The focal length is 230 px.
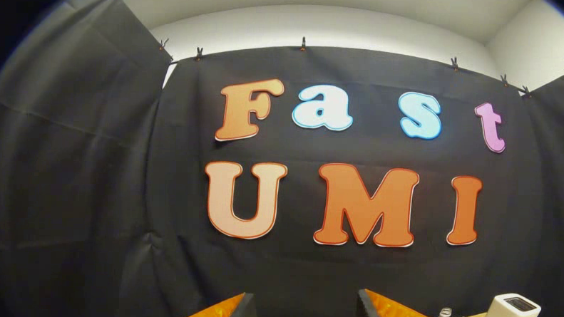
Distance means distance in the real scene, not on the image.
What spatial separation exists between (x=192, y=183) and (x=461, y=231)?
107.0 cm

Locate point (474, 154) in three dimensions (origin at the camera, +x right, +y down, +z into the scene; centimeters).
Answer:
(76.1, -5.4, 66.3)

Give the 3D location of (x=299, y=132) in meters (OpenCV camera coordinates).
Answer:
(0.060, -0.109, 0.809)

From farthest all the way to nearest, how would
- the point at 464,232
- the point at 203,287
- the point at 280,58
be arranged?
the point at 280,58, the point at 203,287, the point at 464,232

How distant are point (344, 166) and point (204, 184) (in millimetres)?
514

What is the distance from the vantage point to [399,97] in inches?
31.68

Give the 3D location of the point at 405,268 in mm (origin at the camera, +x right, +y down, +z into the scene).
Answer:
(437, 430, 623)

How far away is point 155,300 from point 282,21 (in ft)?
8.19

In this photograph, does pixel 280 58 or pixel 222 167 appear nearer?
pixel 222 167

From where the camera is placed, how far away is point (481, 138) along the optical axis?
26.57 inches

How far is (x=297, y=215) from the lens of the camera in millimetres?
731

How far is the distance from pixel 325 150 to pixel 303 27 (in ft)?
5.14

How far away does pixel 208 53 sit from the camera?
1.18 m

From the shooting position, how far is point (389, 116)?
2.543 feet

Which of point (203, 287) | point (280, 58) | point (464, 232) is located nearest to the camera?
point (464, 232)

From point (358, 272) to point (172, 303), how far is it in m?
0.80

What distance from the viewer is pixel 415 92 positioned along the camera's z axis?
80.3 cm

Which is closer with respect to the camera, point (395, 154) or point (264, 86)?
point (395, 154)

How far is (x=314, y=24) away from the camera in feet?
5.43

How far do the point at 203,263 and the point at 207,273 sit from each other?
5.1 cm

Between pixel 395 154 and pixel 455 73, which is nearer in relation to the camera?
pixel 395 154

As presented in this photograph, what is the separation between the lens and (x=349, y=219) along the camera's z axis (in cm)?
69.7

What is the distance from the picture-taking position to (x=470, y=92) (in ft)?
2.52
